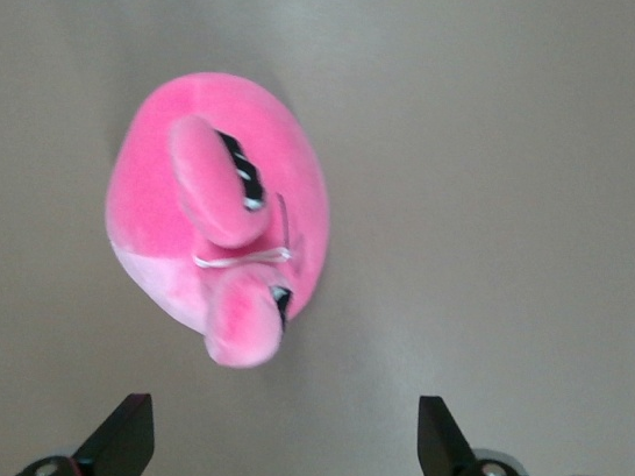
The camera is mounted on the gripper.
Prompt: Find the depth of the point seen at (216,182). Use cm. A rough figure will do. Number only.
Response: 20

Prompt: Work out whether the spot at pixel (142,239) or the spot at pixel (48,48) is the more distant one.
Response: spot at pixel (48,48)

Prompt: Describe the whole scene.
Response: A pink plush toy with a rounded body and two rounded parts sticking out lies on a plain grey surface. It has some black and white details and a thin white cord or loop. The dark tips of a gripper show at the bottom left and bottom right.

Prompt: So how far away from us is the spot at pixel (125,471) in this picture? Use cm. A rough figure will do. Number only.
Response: 13

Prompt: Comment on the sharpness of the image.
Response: The image is a little soft, with fine details slightly blurred.

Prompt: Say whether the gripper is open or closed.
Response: The gripper is open, with its two fingers spread apart.

